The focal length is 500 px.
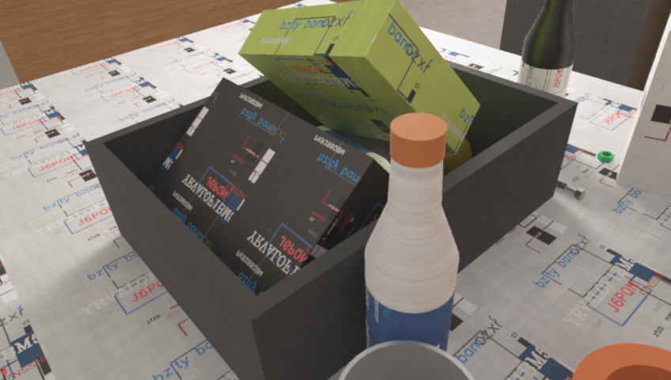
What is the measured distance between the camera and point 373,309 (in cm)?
32.9

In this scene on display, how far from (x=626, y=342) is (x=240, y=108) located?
40.5cm

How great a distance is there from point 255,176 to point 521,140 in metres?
0.25

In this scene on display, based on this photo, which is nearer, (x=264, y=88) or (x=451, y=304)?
(x=451, y=304)

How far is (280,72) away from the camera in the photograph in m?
0.53

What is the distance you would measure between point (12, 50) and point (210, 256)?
8.537 ft

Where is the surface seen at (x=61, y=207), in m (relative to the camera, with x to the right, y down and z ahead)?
(-0.336, 0.021, 0.611)

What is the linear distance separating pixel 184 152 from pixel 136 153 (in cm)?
5.2

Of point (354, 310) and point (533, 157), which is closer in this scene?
point (354, 310)

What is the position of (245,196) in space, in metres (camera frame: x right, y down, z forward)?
(-0.081, 0.006, 0.447)

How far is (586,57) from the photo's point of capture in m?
1.67

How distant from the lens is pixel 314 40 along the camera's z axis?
450mm

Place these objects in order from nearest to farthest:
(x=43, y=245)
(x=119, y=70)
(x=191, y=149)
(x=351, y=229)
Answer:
(x=351, y=229) → (x=191, y=149) → (x=43, y=245) → (x=119, y=70)

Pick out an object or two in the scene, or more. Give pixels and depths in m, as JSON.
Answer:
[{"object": "nut", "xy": [605, 157], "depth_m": 0.623}, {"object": "bolt", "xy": [572, 190], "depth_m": 0.572}, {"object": "box", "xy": [359, 67], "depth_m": 0.415}]

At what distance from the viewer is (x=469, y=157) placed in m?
0.58

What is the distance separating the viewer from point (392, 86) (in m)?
0.42

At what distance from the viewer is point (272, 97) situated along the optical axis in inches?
23.94

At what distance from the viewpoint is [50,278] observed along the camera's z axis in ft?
1.68
